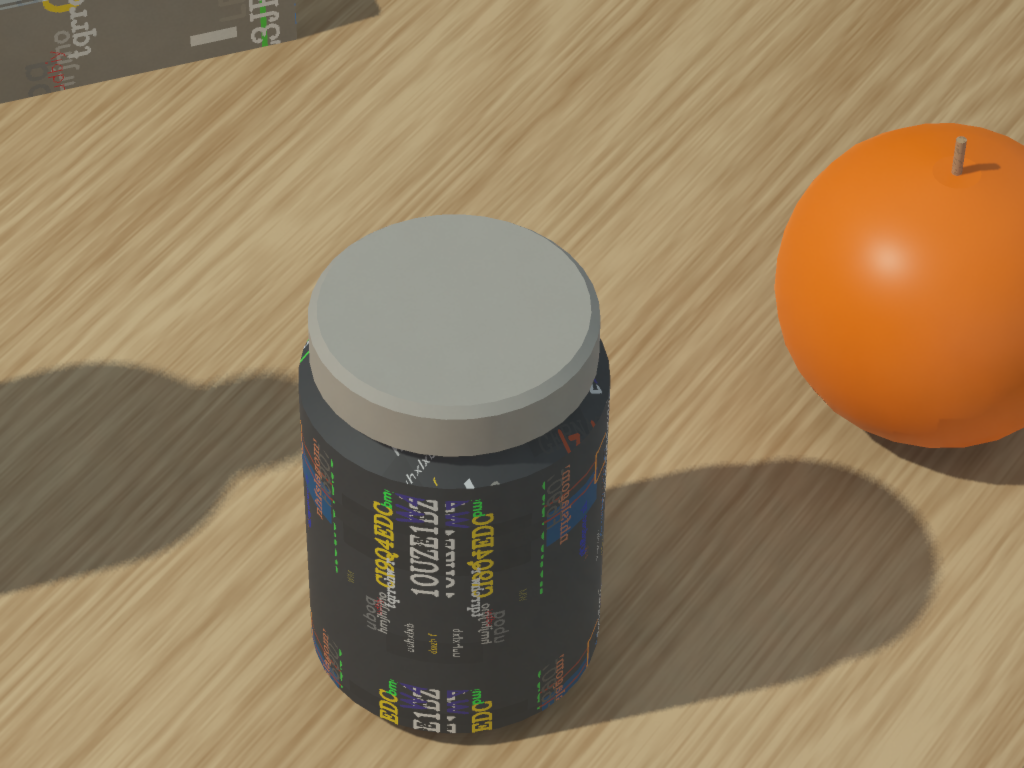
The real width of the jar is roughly 65 millimeters.
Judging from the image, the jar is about 119 millimeters long.
